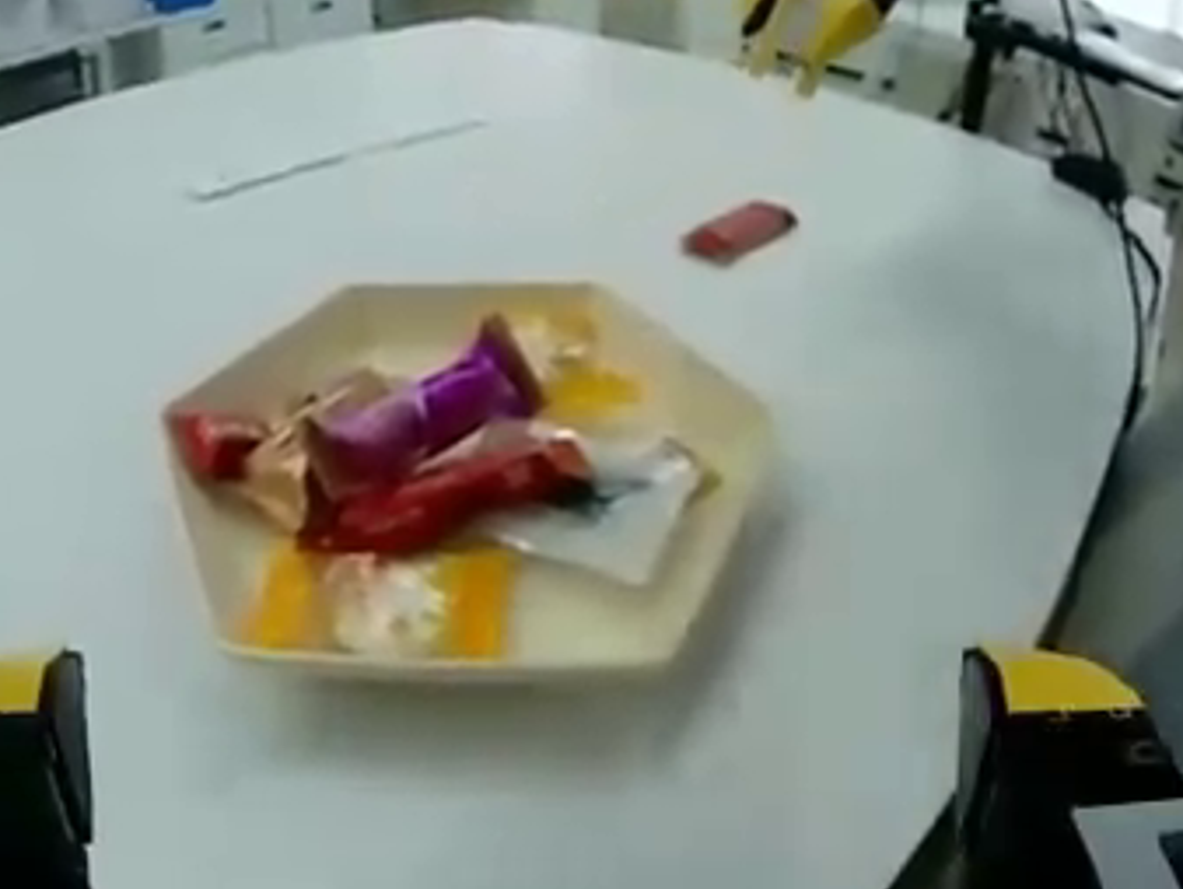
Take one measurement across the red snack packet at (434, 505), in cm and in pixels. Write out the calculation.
Physical size ≈ 9.0 cm
Endpoints: (315, 549), (582, 452)
Size in pixels = √((582 − 315)² + (549 − 452)²) = 284 px
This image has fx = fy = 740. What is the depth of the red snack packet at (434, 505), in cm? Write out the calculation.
Distance = focal length × physical size / size in pixels = 740 × 9.0 / 284 = 23.5 cm
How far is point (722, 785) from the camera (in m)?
0.168
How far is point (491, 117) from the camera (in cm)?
70.1
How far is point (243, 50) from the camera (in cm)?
237.3
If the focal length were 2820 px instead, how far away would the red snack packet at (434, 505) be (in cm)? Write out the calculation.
Distance = focal length × physical size / size in pixels = 2820 × 9.0 / 284 = 89.4 cm
